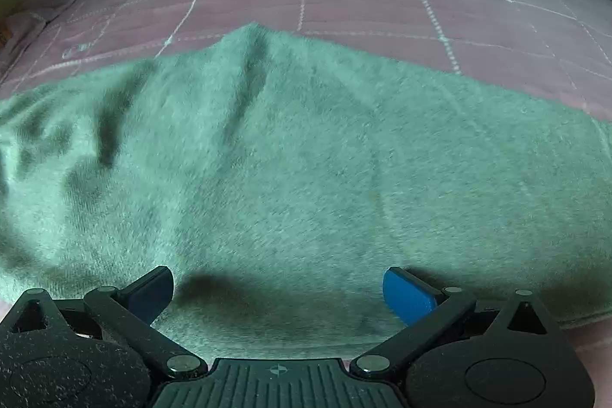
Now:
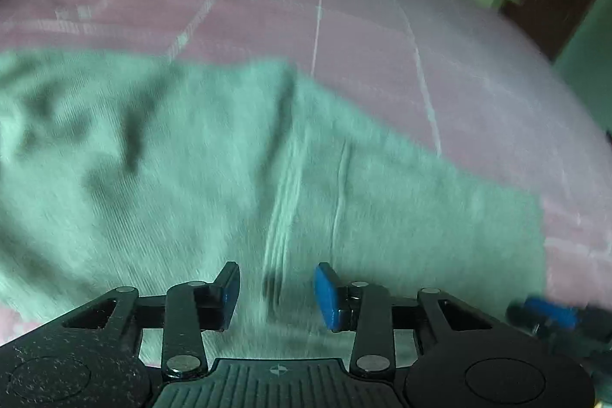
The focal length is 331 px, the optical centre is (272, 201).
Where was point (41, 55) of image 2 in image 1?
[38, 89]
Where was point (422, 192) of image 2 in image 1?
[434, 117]
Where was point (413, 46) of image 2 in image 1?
out of view
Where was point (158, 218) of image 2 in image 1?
[121, 199]
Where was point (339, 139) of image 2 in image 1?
[319, 82]
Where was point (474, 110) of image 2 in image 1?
[497, 28]
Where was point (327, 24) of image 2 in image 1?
out of view
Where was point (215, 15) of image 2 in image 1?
[199, 11]
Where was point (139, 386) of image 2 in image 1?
on the gripper
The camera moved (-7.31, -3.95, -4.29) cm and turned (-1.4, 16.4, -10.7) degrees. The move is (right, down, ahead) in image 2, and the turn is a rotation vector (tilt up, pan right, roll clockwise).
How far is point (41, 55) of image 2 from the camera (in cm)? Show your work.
Same point in image 1: (38, 89)
Lens distortion: too large to triangulate
Estimated depth ≈ 24.0 cm
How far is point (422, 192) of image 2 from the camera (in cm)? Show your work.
Same point in image 1: (434, 117)
Lens distortion: too large to triangulate
Estimated depth ≈ 27.3 cm
